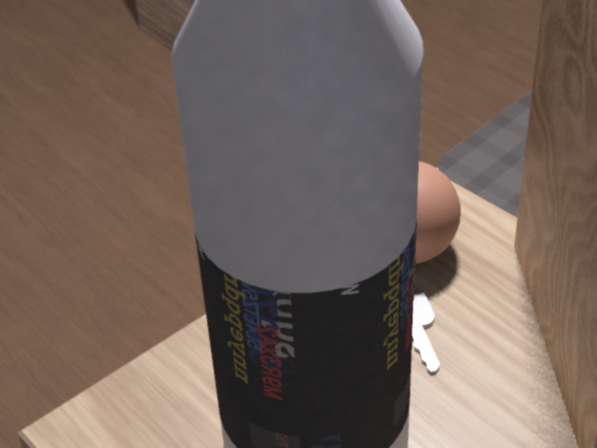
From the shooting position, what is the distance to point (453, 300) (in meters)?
0.641

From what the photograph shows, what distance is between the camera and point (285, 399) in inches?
18.81

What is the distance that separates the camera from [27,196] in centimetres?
179.3

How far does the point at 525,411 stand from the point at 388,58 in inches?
10.14

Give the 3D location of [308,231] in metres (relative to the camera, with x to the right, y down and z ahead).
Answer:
(0.003, 0.002, 0.413)

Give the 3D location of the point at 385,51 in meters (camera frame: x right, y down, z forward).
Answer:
(0.029, -0.056, 0.388)

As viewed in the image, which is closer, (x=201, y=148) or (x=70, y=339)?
(x=201, y=148)

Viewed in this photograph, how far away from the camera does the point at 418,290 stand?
0.643 m

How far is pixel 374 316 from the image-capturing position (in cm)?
45.5

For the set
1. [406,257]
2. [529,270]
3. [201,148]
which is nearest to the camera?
[201,148]

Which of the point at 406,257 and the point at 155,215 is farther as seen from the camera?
the point at 155,215

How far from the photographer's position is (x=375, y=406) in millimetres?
493

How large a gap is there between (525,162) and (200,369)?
20.2cm

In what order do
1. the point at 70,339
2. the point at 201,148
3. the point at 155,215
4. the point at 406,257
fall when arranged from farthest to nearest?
the point at 155,215
the point at 70,339
the point at 406,257
the point at 201,148

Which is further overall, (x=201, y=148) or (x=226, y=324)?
(x=226, y=324)

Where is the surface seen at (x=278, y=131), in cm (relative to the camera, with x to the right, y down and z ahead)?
(-0.7, -3.0, 38.4)

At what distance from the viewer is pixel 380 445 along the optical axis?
20.24 inches

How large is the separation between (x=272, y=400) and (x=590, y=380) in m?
0.153

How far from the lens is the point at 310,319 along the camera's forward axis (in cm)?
44.4

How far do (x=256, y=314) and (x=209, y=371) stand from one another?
17.1 centimetres

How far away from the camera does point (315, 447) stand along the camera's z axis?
49.8 centimetres

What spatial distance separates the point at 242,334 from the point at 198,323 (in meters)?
0.177

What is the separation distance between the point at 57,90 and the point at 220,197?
1.635 m
